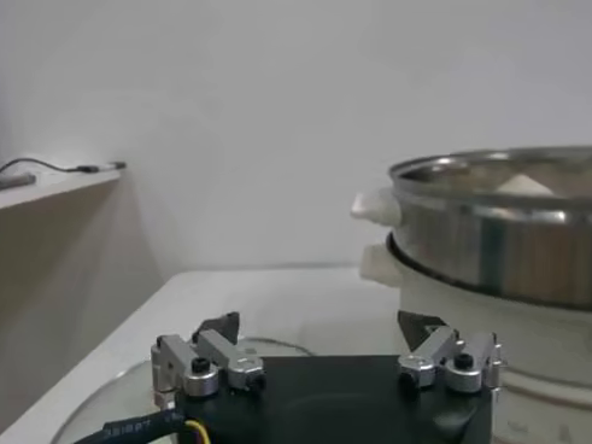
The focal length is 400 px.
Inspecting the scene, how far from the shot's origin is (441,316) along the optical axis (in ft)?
1.041

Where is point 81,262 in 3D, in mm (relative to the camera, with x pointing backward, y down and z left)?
(-844, 86, 459)

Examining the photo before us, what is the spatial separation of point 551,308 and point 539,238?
45mm

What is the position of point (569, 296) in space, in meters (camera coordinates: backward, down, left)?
(-0.248, 0.047, -0.172)

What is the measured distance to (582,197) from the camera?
23.6cm

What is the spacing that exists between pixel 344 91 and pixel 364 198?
365 millimetres

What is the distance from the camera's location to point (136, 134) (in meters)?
0.757

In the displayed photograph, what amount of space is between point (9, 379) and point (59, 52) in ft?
2.555

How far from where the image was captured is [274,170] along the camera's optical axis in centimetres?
74.2

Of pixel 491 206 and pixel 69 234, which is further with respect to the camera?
pixel 69 234

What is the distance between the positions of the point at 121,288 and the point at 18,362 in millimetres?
360

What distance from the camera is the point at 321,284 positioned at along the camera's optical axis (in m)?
0.697

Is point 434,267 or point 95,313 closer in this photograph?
point 434,267

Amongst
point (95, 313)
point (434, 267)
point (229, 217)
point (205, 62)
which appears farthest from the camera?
point (95, 313)

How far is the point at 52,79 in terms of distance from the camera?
749mm

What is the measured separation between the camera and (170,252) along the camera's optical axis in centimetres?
81.3

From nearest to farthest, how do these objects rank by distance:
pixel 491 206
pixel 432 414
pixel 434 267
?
pixel 432 414, pixel 491 206, pixel 434 267

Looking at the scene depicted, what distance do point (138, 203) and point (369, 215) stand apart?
1.890 feet

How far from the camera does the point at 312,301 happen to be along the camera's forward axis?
0.635 meters

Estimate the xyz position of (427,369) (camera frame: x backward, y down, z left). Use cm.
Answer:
(-15.1, 5.6, -5.0)

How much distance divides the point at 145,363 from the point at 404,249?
0.350 meters

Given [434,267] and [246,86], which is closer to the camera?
[434,267]

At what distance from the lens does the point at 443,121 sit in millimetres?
679
